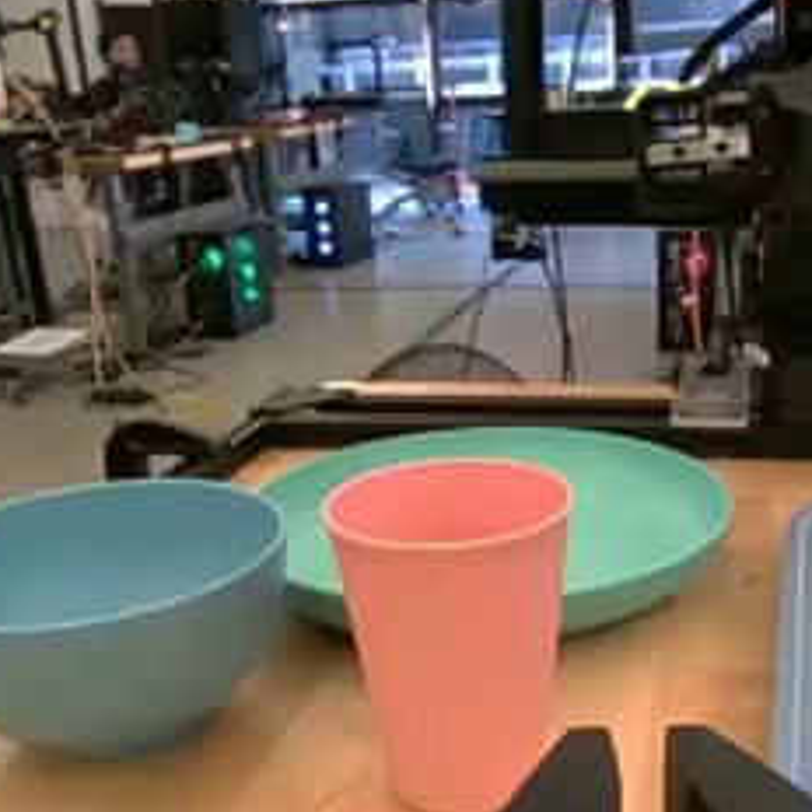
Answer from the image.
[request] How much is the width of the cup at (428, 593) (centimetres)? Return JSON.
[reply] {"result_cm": 6.4}
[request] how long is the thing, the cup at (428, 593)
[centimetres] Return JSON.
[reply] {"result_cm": 12.1}
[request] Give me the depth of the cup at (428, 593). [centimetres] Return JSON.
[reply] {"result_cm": 34.1}
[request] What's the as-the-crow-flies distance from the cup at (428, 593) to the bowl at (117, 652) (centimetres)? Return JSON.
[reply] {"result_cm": 11.3}
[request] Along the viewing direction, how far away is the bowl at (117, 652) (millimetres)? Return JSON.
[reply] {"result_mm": 375}
